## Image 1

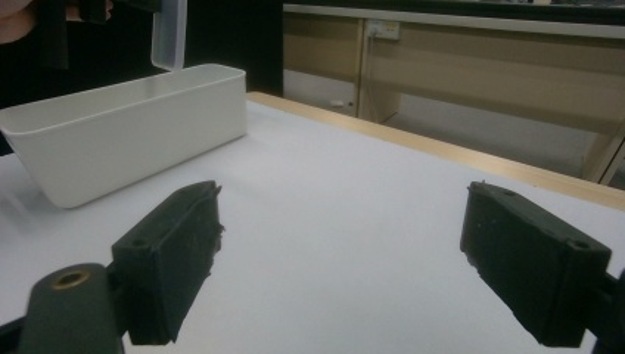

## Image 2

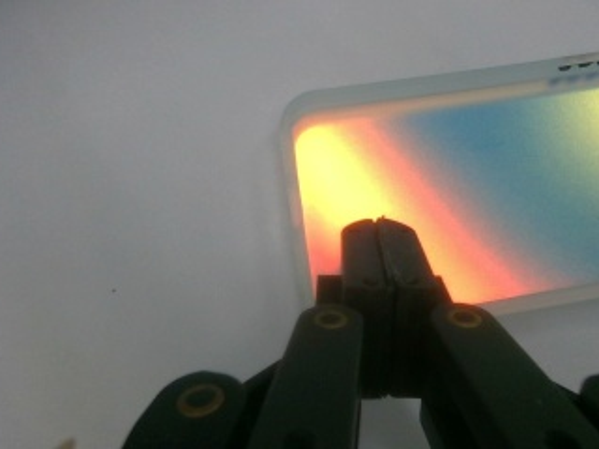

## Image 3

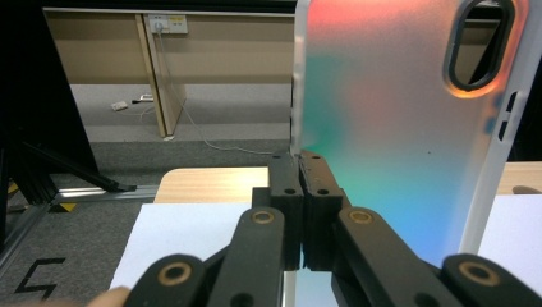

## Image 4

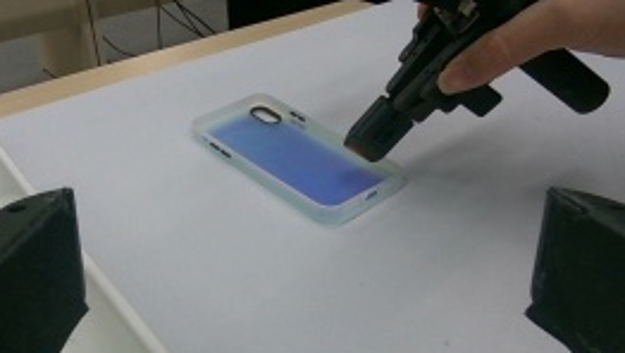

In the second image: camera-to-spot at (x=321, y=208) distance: 0.13 m
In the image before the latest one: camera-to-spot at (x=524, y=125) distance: 1.14 m
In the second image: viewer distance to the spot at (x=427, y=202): 0.12 m
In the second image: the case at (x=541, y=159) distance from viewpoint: 0.13 m
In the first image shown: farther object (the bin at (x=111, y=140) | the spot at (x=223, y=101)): The spot at (x=223, y=101)
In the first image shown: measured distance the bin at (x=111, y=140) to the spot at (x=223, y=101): 0.15 m
